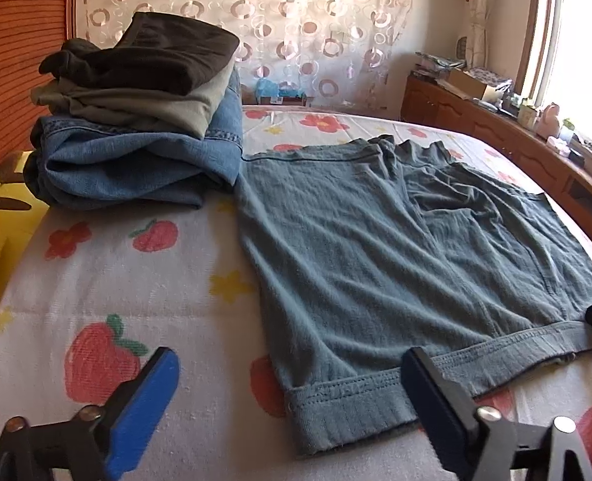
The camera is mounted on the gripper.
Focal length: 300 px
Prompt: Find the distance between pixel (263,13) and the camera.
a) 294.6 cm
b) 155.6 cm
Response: b) 155.6 cm

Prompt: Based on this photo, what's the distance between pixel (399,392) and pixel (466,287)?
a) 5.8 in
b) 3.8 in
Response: b) 3.8 in

